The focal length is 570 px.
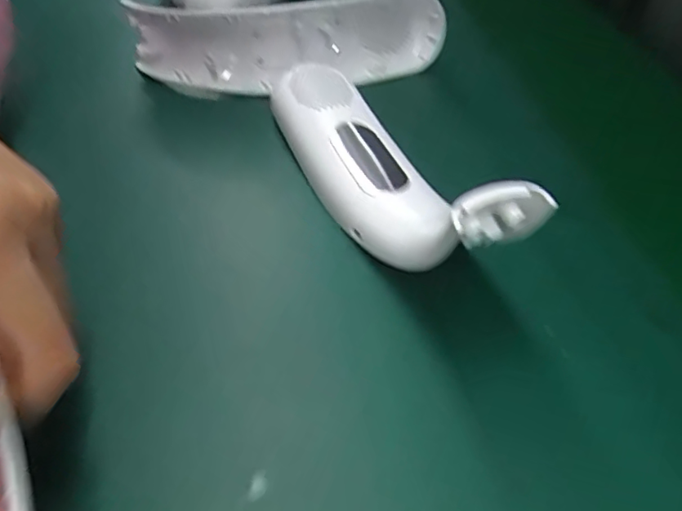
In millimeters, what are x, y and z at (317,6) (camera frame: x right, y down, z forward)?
(-14, -154, 355)

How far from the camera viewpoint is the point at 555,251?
25.6cm

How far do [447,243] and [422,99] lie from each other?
32.4 cm

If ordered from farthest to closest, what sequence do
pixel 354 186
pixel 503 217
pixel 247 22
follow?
1. pixel 247 22
2. pixel 354 186
3. pixel 503 217

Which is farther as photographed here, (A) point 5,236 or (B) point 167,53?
(B) point 167,53

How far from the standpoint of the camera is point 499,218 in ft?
0.68

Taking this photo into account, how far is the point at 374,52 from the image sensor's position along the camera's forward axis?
1.273 ft

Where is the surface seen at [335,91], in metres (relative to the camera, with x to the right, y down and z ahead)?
(-0.003, -0.098, 0.343)

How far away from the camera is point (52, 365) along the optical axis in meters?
0.17

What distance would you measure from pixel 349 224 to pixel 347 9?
16.3 centimetres

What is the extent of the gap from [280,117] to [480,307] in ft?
0.53

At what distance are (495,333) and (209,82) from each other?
23.6 centimetres

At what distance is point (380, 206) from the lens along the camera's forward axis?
0.26 meters

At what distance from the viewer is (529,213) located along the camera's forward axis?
0.21 metres

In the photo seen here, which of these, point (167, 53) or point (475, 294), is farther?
point (167, 53)

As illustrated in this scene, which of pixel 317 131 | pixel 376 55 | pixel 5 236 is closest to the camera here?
pixel 5 236

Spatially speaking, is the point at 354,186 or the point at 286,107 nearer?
the point at 354,186

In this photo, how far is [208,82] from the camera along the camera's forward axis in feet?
1.19

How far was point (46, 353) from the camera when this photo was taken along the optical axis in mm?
170

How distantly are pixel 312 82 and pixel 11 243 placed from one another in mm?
225

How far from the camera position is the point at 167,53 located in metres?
0.36

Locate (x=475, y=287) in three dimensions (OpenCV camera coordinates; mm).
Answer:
(61, 15, 254)
